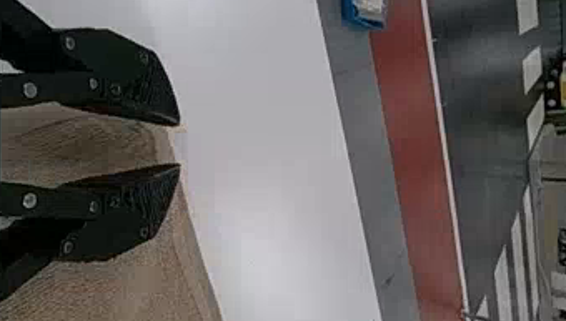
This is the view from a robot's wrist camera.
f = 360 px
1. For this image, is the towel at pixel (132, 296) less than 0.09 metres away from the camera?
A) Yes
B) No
B
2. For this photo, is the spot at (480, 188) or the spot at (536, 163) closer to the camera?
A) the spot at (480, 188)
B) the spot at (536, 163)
A
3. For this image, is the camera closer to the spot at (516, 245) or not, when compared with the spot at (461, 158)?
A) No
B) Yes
A
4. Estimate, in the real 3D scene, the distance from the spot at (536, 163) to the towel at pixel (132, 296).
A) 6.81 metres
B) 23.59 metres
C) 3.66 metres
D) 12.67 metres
A
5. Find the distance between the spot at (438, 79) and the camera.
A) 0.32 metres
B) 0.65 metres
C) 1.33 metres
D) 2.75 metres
D
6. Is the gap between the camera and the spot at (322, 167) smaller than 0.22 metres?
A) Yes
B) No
B
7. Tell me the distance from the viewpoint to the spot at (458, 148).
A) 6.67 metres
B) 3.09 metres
B
